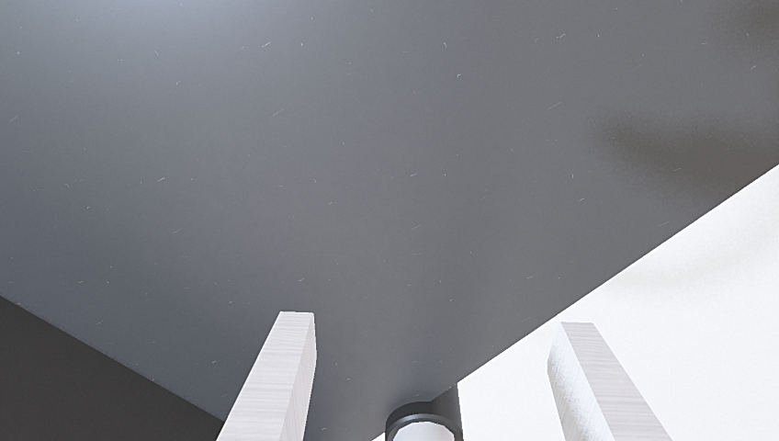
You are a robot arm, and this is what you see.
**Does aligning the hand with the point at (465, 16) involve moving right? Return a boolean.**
True

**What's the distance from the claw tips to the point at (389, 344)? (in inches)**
16.8

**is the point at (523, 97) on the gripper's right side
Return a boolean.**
True

